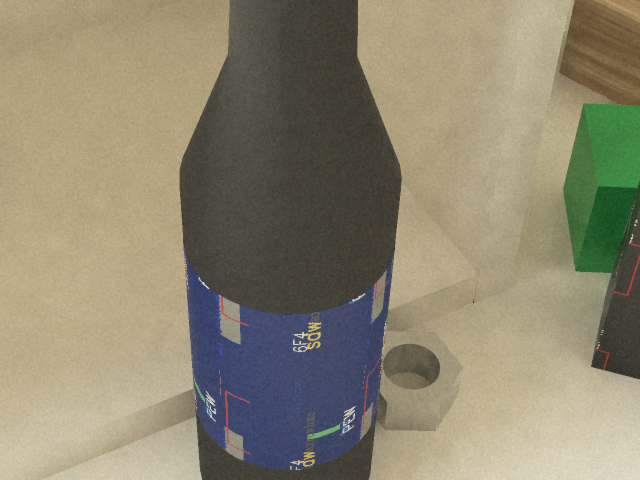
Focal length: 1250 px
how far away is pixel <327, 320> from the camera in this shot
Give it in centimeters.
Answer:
33.7 cm
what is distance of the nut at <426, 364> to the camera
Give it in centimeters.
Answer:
45.7 cm
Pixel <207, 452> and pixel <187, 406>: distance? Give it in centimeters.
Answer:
3.9 cm
